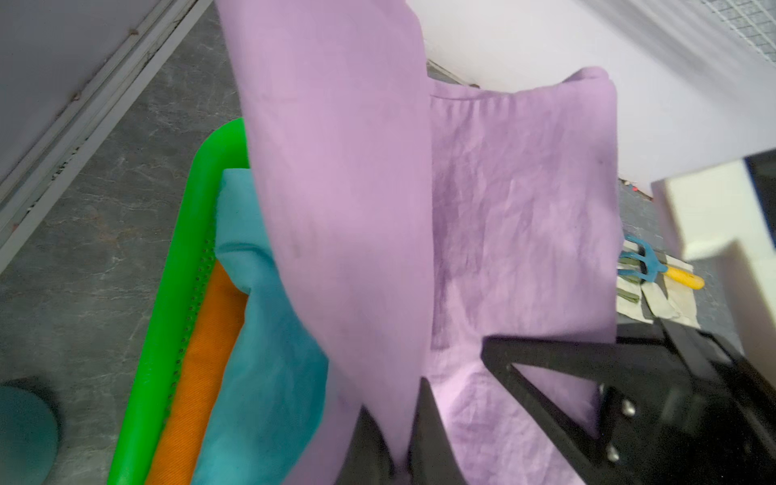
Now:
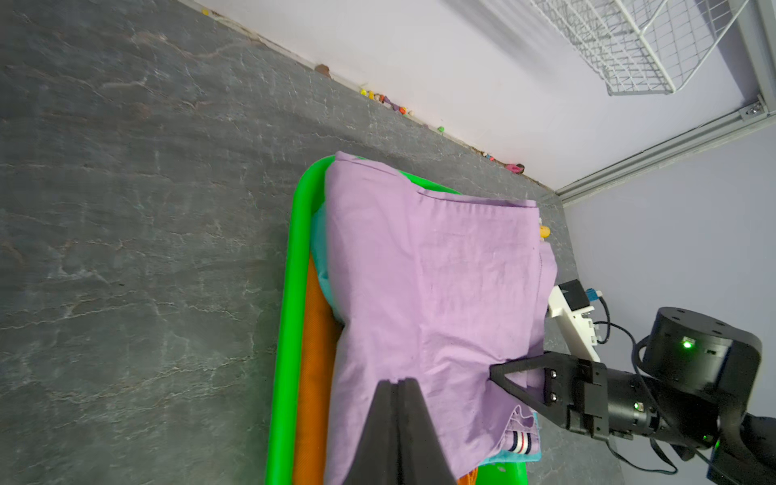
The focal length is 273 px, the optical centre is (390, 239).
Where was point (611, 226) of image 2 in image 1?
out of view
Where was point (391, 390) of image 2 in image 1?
on the gripper
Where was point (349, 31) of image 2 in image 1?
[508, 56]
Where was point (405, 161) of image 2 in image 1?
hidden
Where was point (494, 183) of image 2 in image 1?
[634, 216]
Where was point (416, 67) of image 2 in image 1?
hidden
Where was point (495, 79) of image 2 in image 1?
[659, 104]
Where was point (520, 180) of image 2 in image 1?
hidden
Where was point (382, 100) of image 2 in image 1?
hidden
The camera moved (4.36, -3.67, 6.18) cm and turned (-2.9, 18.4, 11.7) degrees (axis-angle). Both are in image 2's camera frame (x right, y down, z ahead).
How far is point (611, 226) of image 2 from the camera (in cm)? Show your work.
In image 1: out of view, so can't triangulate
Estimated depth ≈ 70.1 cm
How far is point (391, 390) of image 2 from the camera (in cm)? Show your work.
In image 1: it moves with the camera, so can't triangulate
Estimated depth ≈ 8.6 cm
